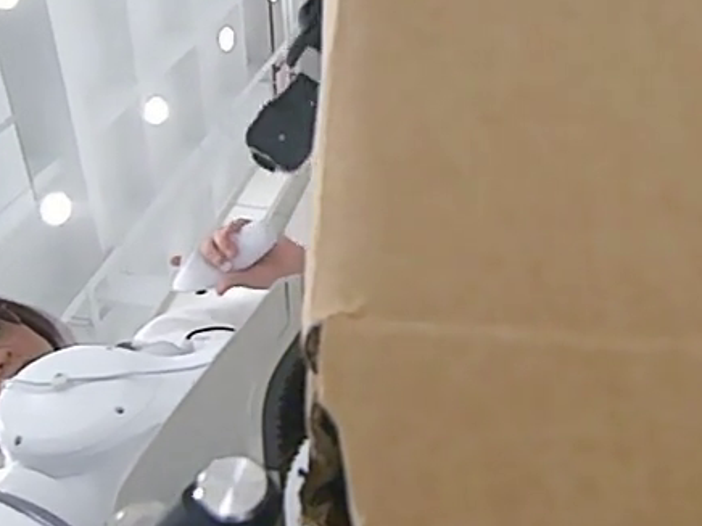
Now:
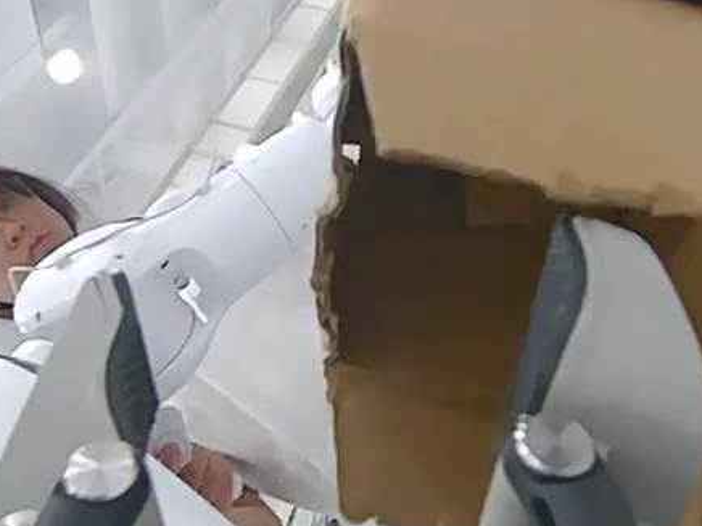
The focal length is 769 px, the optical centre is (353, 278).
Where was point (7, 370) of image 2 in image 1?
out of view
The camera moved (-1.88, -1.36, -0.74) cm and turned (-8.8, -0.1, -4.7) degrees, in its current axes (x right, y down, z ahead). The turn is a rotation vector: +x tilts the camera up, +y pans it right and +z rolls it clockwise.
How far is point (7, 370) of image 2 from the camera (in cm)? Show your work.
Match in image 1: out of view, so can't triangulate
Depth by eye ≈ 46.6 cm
